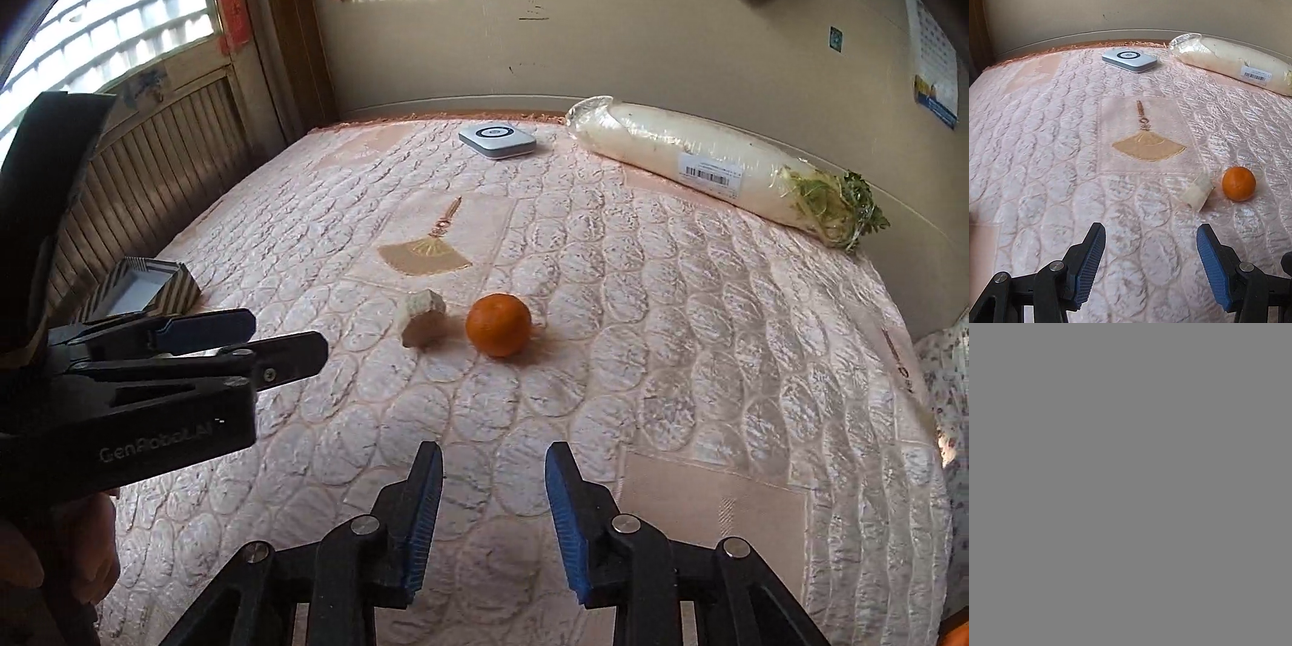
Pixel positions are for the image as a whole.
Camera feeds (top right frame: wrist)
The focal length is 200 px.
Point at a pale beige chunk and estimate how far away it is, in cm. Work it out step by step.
Pixel: (1198, 193)
Opposite edges: (1190, 184), (1208, 197)
Size in pixels = sqrt((1208 - 1190)^2 + (197 - 184)^2) = 22 px
True size ≈ 1.7 cm
Distance from the camera = focal length * true size / size in pixels = 200 * 1.7 / 22 = 15.5 cm
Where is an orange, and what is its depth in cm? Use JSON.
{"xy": [1238, 183], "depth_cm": 16.3}
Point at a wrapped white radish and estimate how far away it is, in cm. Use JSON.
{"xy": [1244, 64], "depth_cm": 27.9}
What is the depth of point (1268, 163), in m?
0.21
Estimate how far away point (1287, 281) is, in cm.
6.5
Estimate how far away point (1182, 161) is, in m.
0.20
